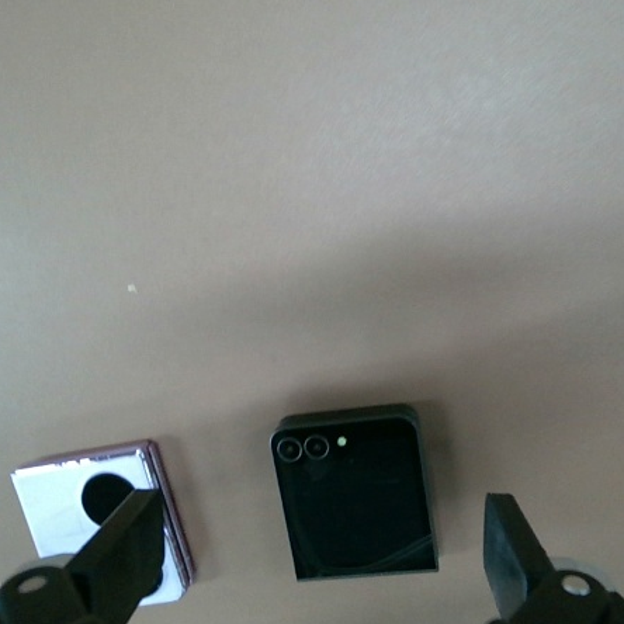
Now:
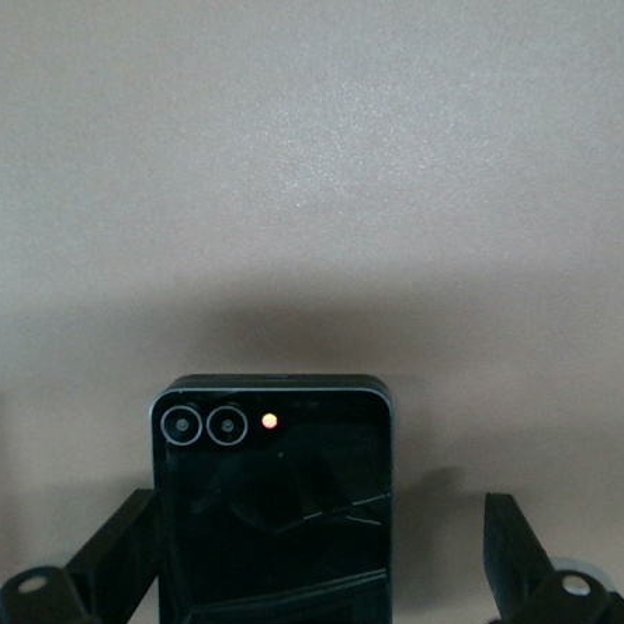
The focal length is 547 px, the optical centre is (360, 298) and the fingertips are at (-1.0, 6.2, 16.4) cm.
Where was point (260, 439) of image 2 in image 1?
[338, 453]
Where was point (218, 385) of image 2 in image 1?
[307, 422]
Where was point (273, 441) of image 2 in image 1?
[346, 453]
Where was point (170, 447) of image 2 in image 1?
[285, 463]
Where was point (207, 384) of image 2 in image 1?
[300, 421]
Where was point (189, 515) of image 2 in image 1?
[302, 500]
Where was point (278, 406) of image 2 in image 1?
[346, 431]
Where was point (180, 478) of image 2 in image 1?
[293, 479]
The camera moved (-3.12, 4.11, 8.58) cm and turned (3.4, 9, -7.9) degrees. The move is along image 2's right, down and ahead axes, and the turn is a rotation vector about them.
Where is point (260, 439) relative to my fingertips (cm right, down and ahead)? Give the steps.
Match in image 1: (338, 453)
Lens distortion: small
Corrected for the turn = (338, 453) rotated by (-3.4, -9, 7.9) degrees = (225, 482)
Disparity in y = 482 − 439 = 43 px
Pixels from centre = 482 − 298 = 184 px
Depth = (focal length × move down − pixels from centre × move ahead) / disparity = (547 × 4.11 − 184 × 8.58) / 43 = (2248.17 − 1578.72) / 43 = 669.45 / 43 = 15.6 cm
Right of the camera = (x − centre x) × depth / focal length = (260 − 360) × 15.6 / 547 = -2.9 cm
Down from the camera = (y − centre y) × depth / focal length = (439 − 298) × 15.6 / 547 = 4.0 cm
From the fingertips = (right, down, depth) − fingertips = (-2.9, 4.0, 15.6) − (-1.0, 6.2, 16.4) = (-1.9, -2.2, -0.8) cm
If I closed now, would that point be between the fingertips? no
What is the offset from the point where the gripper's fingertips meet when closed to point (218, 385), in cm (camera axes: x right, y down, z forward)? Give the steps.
Match in image 1: (307, 422)
Lens distortion: small
Corrected for the turn = (307, 422) rotated by (-3.4, -9, 7.9) degrees = (197, 446)
Disparity in y = 446 − 385 = 61 px
Pixels from centre = 446 − 298 = 148 px
Depth = (focal length × move down − pixels from centre × move ahead) / disparity = (547 × 4.11 − 148 × 8.58) / 61 = (2248.17 − 1269.84) / 61 = 978.33 / 61 = 16.0 cm
Right of the camera = (x − centre x) × depth / focal length = (218 − 360) × 16.0 / 547 = -4.2 cm
Down from the camera = (y − centre y) × depth / focal length = (385 − 298) × 16.0 / 547 = 2.5 cm
From the fingertips = (right, down, depth) − fingertips = (-4.2, 2.5, 16.0) − (-1.0, 6.2, 16.4) = (-3.2, -3.7, -0.4) cm
If I closed now, would that point be between the fingertips? no
